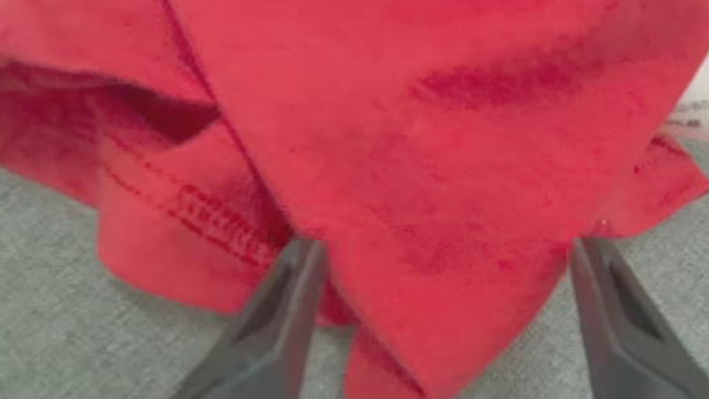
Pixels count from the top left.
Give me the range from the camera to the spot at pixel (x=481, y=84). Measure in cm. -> 11.3 cm.
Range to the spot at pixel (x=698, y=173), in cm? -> 15.4 cm.
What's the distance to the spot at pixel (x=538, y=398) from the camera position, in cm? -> 13.1 cm.
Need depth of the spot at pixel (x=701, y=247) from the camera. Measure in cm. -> 15.3 cm.
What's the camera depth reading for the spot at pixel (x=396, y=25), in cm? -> 11.6 cm.
